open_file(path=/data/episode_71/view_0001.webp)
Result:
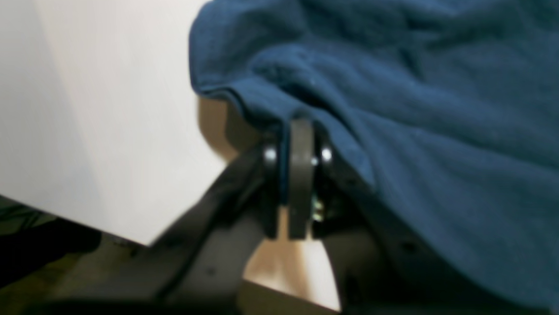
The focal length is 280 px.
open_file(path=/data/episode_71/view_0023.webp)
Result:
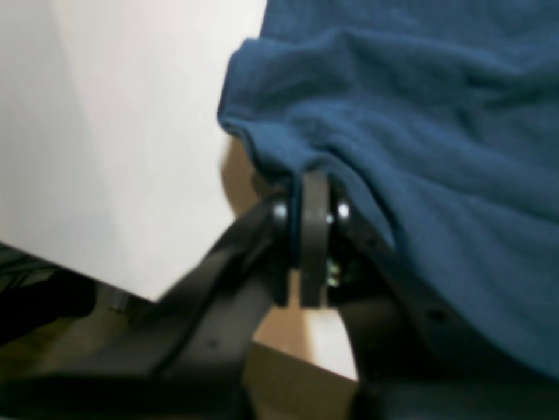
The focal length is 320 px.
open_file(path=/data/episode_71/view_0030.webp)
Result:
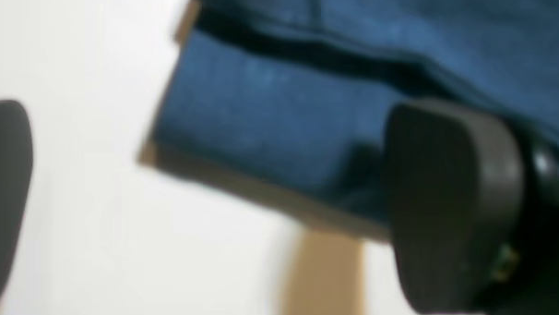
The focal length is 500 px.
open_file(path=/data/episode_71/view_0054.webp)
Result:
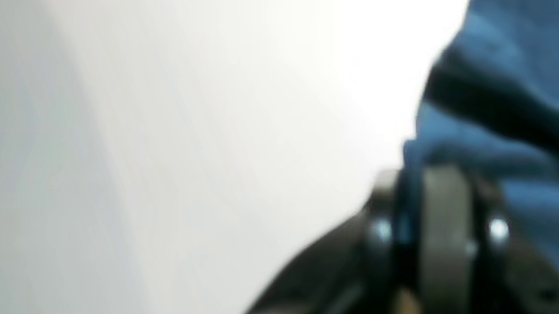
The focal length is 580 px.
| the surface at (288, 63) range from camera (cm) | 25.6 |
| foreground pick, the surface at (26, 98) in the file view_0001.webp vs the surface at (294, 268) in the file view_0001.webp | surface at (294, 268) in the file view_0001.webp |
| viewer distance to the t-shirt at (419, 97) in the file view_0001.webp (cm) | 14.8 |
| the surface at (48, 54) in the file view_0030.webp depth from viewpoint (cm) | 12.9 |
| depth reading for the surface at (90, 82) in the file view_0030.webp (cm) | 13.1 |
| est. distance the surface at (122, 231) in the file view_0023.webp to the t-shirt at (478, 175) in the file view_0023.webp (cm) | 19.0 |
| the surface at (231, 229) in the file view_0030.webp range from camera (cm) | 13.5 |
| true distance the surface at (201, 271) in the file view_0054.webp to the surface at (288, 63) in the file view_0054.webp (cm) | 9.3 |
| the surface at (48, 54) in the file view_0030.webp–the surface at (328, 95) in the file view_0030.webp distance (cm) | 7.7 |
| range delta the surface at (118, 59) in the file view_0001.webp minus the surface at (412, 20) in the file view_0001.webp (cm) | 2.4 |
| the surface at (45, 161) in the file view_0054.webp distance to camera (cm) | 27.0 |
